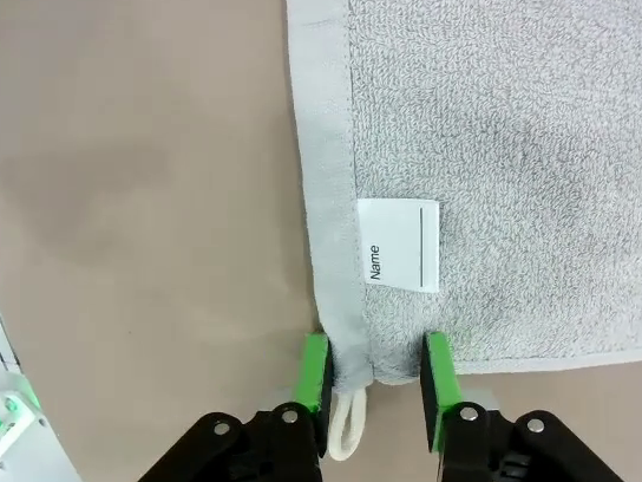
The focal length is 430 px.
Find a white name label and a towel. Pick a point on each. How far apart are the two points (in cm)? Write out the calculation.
White name label: pixel (398, 246), depth: about 14.5 cm
Towel: pixel (372, 359), depth: about 16.1 cm
Gap in the image plane: about 4.4 cm
Depth gap = 16.1 - 14.5 = 1.6 cm
Total distance = sqrt(gap in the image plane^2 + depth gap^2) = sqrt(4.4^2 + 1.6^2) = 4.7 cm
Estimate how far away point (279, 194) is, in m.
0.138
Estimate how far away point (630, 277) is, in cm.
14.8
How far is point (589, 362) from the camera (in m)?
0.164
